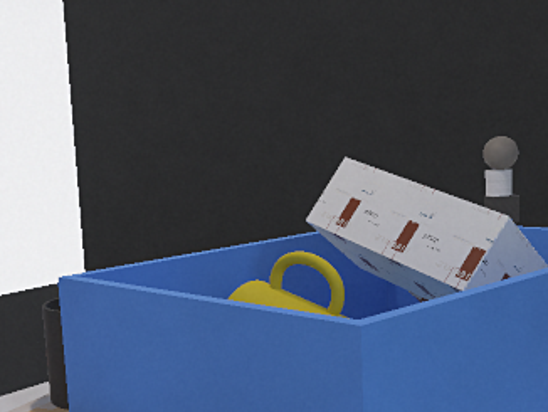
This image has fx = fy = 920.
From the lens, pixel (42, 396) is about 31.4 inches away.
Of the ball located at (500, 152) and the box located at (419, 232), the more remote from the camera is the ball.
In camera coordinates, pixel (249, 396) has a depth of 22.0 inches.
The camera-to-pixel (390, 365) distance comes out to 20.1 inches.
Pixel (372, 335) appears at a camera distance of 19.6 inches.
